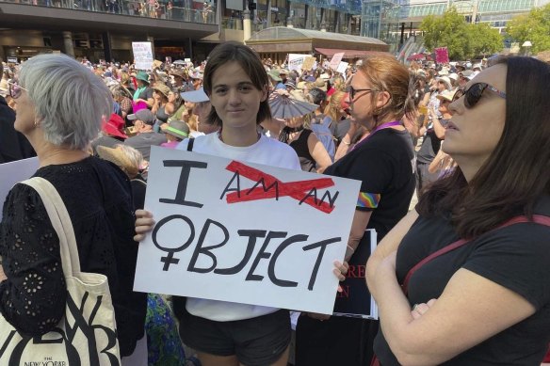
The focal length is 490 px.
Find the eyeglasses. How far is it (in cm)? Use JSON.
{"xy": [476, 93], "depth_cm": 102.0}
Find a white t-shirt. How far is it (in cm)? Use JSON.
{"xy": [248, 155], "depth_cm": 141.9}
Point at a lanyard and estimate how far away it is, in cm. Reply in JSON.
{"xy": [379, 129], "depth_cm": 156.8}
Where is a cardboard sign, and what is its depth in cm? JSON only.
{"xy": [243, 231], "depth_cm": 130.4}
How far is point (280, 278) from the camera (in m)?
1.313
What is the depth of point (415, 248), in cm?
109.4
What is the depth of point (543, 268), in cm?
88.9
